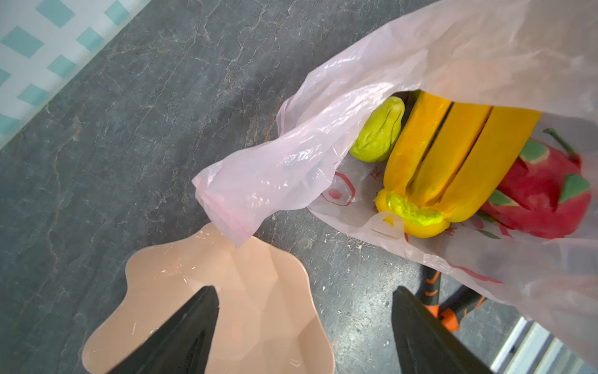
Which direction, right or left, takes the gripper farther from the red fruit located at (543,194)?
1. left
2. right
1.
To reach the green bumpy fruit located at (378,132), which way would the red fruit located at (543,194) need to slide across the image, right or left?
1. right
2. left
2.
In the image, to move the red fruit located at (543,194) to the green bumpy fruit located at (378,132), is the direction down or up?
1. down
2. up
2.
